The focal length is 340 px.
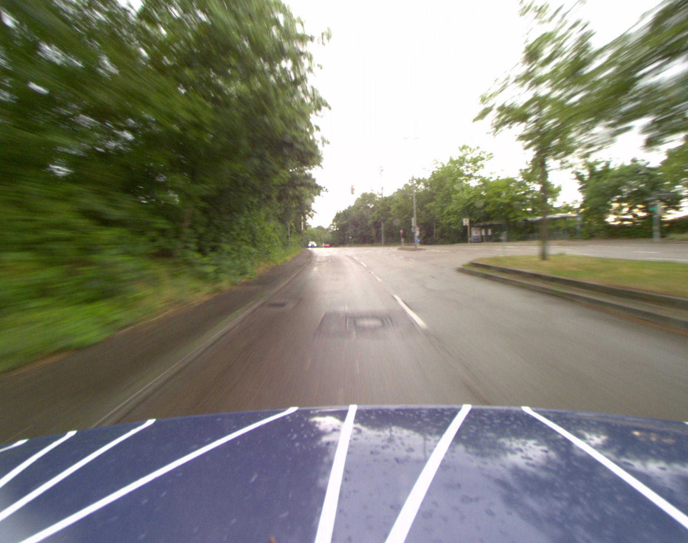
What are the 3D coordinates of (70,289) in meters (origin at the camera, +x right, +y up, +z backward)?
(-4.41, -0.27, -5.65)

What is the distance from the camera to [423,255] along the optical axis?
28.1 metres

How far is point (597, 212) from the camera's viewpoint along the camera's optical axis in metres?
32.6

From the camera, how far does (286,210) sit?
27.9 meters

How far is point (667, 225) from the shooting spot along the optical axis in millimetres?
28570

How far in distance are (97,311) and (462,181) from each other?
49585 mm

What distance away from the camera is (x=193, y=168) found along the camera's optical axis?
8.94m

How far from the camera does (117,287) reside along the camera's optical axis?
5.90 metres

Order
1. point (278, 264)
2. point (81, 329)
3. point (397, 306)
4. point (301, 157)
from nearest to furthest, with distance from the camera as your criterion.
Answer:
point (81, 329), point (397, 306), point (301, 157), point (278, 264)

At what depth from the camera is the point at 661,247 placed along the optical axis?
2310cm

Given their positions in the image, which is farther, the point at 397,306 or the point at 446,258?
the point at 446,258

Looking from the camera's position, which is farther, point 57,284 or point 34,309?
point 57,284

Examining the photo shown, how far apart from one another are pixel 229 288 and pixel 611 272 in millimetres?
11578

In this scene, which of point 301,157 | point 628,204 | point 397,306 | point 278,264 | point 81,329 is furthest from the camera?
point 628,204

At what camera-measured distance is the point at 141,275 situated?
23.3ft

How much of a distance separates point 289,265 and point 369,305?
10.6m

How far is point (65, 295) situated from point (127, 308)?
34.1 inches

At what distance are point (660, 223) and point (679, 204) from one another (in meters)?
2.12

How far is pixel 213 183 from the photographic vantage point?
9.64m

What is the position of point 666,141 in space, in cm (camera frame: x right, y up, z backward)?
(601, 241, -586)

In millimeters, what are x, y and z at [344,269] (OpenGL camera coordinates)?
(80, 117, -16816)

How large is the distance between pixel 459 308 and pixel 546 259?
559 centimetres

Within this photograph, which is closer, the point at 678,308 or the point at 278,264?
the point at 678,308
